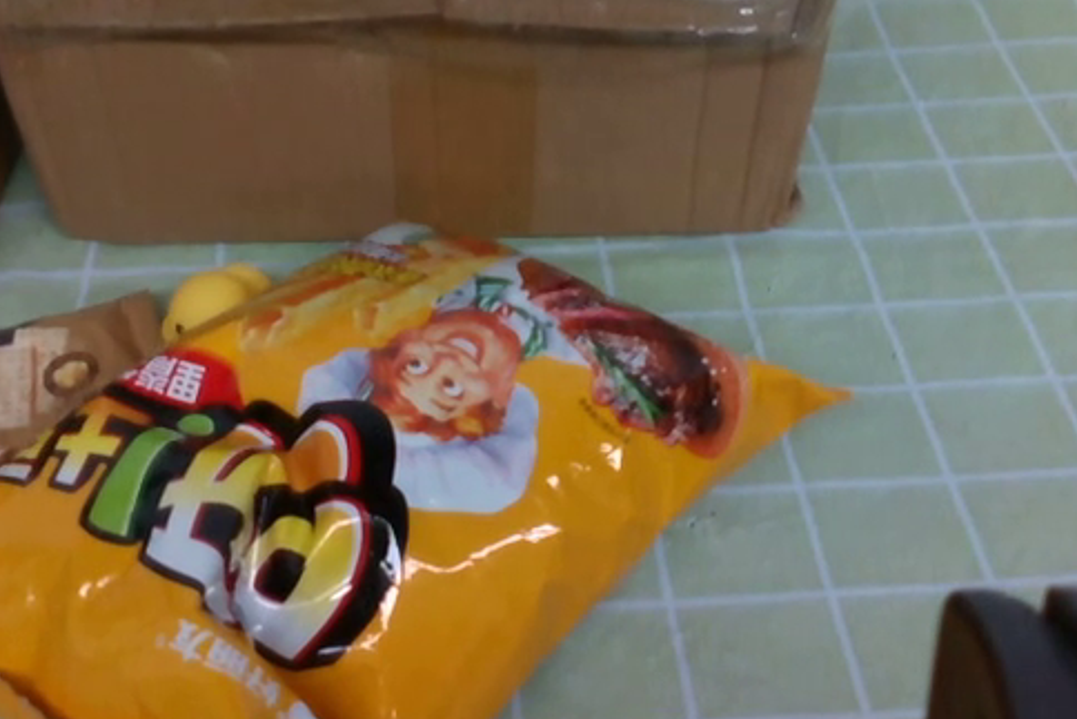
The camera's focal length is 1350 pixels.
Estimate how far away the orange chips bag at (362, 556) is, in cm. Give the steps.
True span ≈ 12.9 cm
Edge pixels: (164, 356), (506, 701)
Apparent span = sqrt((506 - 164)^2 + (701 - 356)^2) = 486 px
Distance = focal length * true span / apparent span = 1350 * 12.9 / 486 = 35.8 cm
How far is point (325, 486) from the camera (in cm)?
34.3
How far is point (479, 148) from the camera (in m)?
0.489
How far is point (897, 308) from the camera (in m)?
0.499
